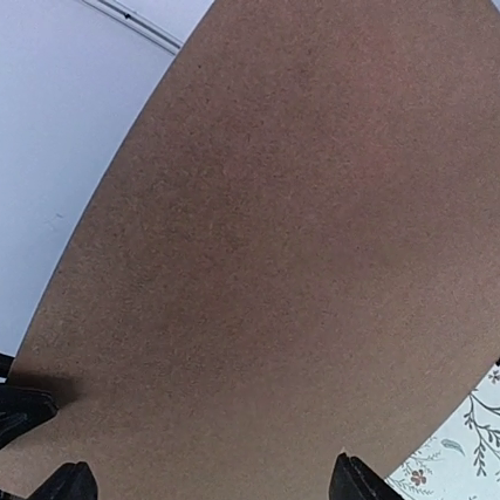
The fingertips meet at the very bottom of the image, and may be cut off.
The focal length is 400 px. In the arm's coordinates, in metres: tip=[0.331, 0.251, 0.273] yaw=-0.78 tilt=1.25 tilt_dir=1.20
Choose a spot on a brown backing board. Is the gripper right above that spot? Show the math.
Brown backing board: pixel (326, 225)
Going straight down, the gripper lands at: (479, 470)
Error right in the image ≈ 0.020 m (measured parallel to the ground, though from here the point appears left of the landing spot)
Error up in the image ≈ 0.103 m
Image right, in the arm's axes = (cos(yaw), sin(yaw)) = (cos(-0.78), sin(-0.78)) = (0.711, -0.703)
Image up, in the arm's axes = (-sin(yaw), cos(yaw)) = (0.703, 0.711)
Move = error right × image right + error up × image up = 0.020 × (0.711, -0.703) + 0.103 × (0.703, 0.711) = (0.087, 0.059) m
Goal = tip + move = (0.331, 0.251) + (0.087, 0.059) = (0.418, 0.310) m
Length of the move = √(0.087² + 0.059²) = 0.105 m
Lined up (within 0.02 m)? 0.105 ≥ 0.02, so no
